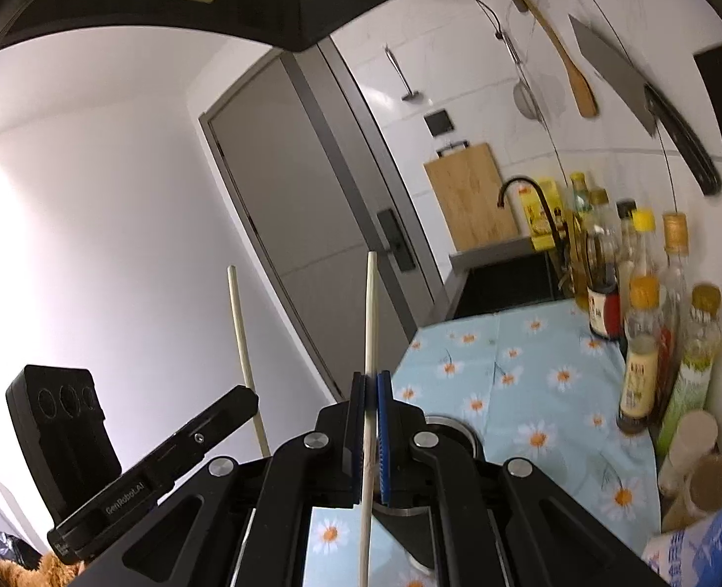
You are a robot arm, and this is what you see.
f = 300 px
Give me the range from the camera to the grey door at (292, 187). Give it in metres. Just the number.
1.38
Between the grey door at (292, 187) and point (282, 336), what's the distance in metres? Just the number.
0.85
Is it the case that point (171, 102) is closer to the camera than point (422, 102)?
no
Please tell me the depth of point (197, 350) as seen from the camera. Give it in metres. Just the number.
1.29
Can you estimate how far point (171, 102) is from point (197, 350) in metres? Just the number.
1.48
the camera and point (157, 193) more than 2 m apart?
no
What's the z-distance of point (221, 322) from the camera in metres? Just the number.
1.43
